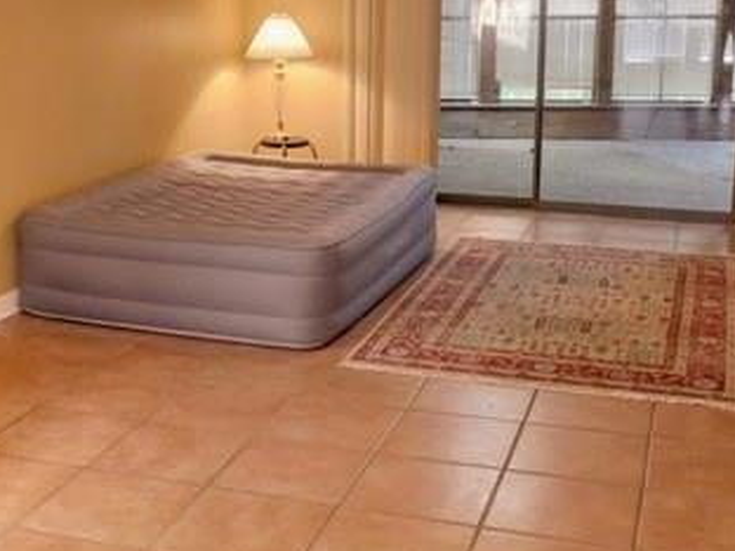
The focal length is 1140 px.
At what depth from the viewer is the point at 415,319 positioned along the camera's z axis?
15.9ft

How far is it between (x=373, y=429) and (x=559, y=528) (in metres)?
0.80

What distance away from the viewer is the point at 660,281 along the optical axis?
5.41 m

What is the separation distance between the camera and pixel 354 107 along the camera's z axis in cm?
702

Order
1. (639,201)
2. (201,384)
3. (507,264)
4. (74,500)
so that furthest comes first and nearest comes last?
(639,201)
(507,264)
(201,384)
(74,500)

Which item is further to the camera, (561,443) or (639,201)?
(639,201)

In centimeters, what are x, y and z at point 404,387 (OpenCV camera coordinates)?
(13, 40, 409)

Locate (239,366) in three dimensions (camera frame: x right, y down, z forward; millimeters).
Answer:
(-485, 340, 4270)

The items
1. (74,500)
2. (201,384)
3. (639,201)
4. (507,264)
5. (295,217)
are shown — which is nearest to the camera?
(74,500)

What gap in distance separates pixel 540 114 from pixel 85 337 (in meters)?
3.55

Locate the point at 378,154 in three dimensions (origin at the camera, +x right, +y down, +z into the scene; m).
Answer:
(0.06, -0.76, 7.05)

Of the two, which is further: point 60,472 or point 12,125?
point 12,125

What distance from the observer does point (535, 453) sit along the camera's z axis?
11.7 feet

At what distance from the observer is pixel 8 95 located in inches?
184

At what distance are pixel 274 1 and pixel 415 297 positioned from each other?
9.14 ft

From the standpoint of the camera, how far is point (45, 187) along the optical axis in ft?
16.5

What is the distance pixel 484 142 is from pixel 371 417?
3826 millimetres

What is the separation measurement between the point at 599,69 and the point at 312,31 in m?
1.78

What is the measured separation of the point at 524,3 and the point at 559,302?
2535 millimetres

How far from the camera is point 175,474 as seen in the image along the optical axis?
3.36m

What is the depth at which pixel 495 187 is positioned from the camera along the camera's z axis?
7278 mm

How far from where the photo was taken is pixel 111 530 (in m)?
3.02

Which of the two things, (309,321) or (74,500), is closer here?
(74,500)
